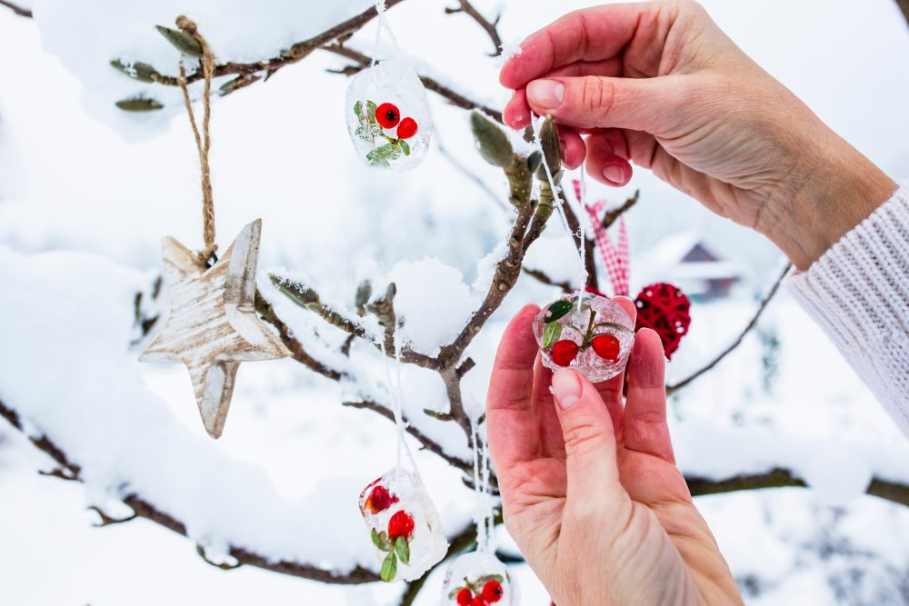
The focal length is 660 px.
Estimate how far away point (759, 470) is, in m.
0.42
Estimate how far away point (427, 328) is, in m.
0.33
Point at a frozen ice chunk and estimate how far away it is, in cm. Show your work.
Location: (403, 525)
Edges: (387, 471), (418, 578)
Size in pixels = √((418 - 387)² + (578 - 471)²) = 111 px
True size ≈ 4.8 cm
Depth = focal length × true size / size in pixels = 660 × 4.8 / 111 = 28.5 cm
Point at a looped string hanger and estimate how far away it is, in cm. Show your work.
Location: (204, 136)
Edges: (189, 18), (211, 265)
Size in pixels = √((211 - 189)² + (265 - 18)²) = 248 px
True size ≈ 10.5 cm
Depth = focal length × true size / size in pixels = 660 × 10.5 / 248 = 27.9 cm
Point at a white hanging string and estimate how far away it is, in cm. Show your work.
Location: (563, 213)
Edges: (532, 114), (579, 308)
Size in pixels = √((579 - 532)² + (308 - 114)²) = 200 px
True size ≈ 7.9 cm
Depth = focal length × true size / size in pixels = 660 × 7.9 / 200 = 26.1 cm
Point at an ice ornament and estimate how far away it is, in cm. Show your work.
Location: (389, 115)
Edges: (380, 63), (397, 169)
Size in pixels = √((397 - 380)² + (169 - 63)²) = 107 px
True size ≈ 4.3 cm
Depth = focal length × true size / size in pixels = 660 × 4.3 / 107 = 26.5 cm
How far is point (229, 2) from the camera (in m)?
0.32
